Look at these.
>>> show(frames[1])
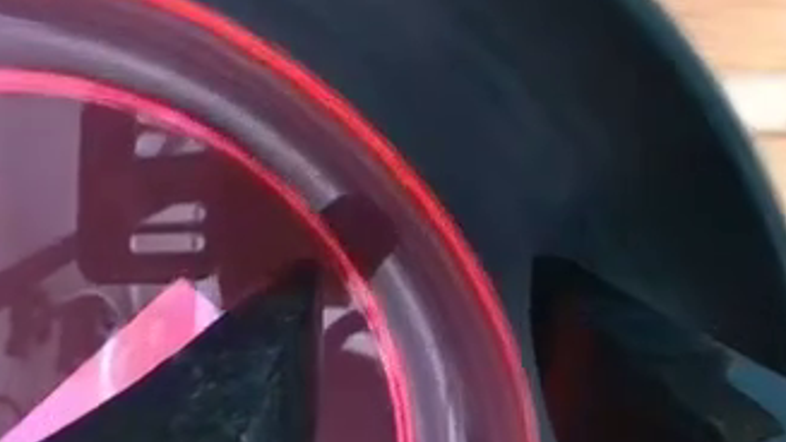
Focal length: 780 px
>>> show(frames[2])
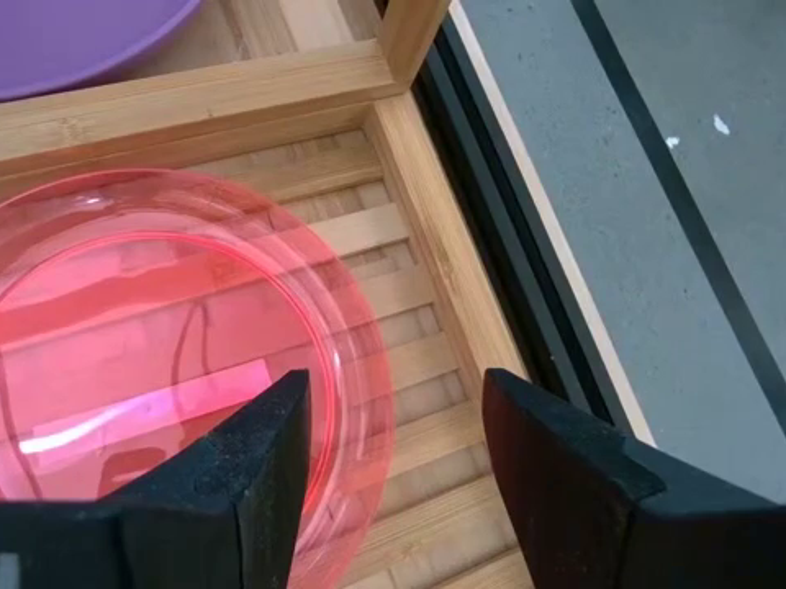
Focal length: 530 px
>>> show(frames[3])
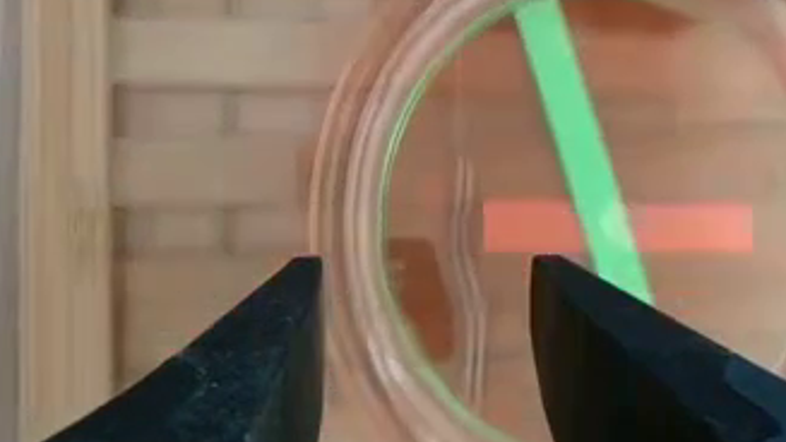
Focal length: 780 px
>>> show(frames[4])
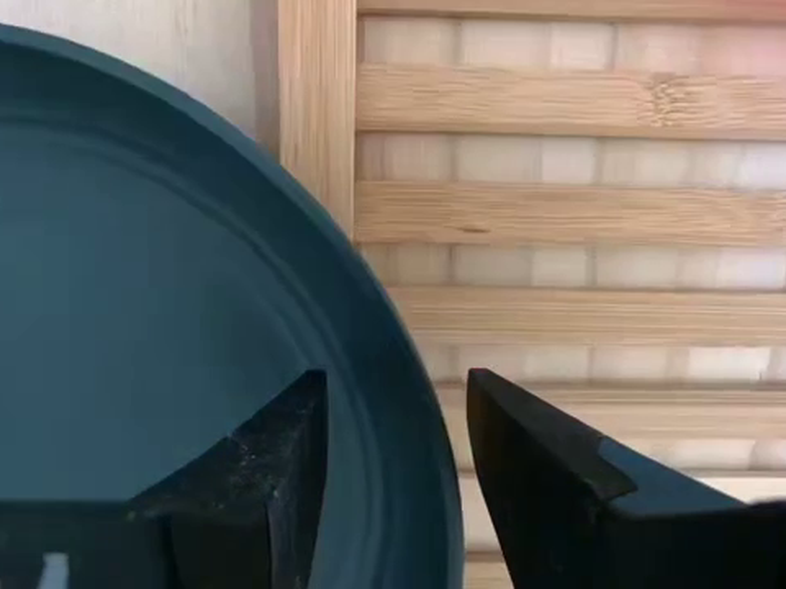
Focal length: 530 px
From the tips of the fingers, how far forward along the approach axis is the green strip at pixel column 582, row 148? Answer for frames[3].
about 8.7 centimetres
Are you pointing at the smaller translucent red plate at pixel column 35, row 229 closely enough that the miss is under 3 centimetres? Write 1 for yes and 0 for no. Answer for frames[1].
0
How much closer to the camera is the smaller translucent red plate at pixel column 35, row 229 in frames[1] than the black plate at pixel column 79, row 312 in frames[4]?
2.3 centimetres
